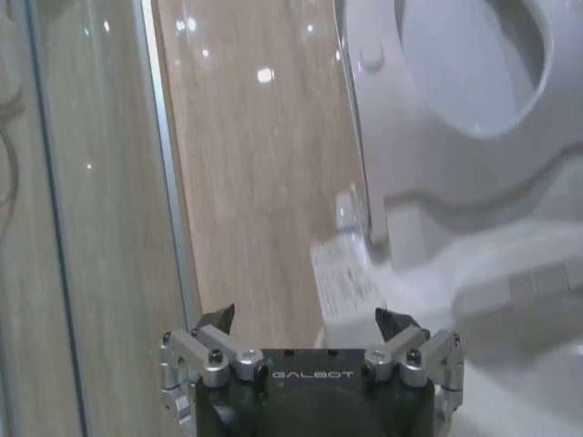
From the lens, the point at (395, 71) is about 0.42 meters away.
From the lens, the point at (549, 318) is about 0.40 meters away.
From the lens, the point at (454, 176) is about 0.43 meters away.
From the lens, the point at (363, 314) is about 0.29 meters away.
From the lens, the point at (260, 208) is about 0.77 meters away.
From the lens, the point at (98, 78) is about 0.75 meters away.
